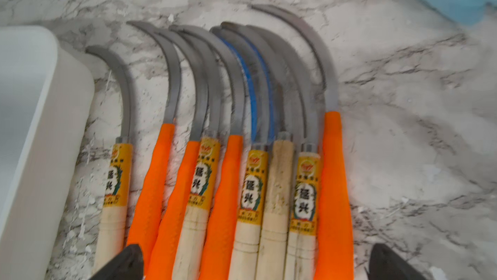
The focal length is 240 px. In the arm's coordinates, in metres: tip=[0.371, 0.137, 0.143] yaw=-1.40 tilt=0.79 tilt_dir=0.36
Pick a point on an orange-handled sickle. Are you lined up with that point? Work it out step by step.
Orange-handled sickle: pixel (335, 269)
Where the gripper would land if lowered vertically: (274, 230)
Gap right in the image ≈ 0.047 m
Gap up in the image ≈ -0.026 m
Image right, in the arm's axes = (cos(yaw), sin(yaw)) = (cos(-1.40), sin(-1.40)) = (0.170, -0.985)
Image up, in the arm's axes = (-sin(yaw), cos(yaw)) = (0.985, 0.170)
Move = gap right * image right + gap up * image up = 0.047 * (0.170, -0.985) + (-0.026) * (0.985, 0.170) = (-0.018, -0.051) m
Target = tip + move = (0.371, 0.137) + (-0.018, -0.051) = (0.353, 0.086) m
Distance to move = sqrt((-0.018)^2 + (-0.051)^2) = 0.054 m
Lined up (within 0.02 m)? 0.054 >= 0.02, so no
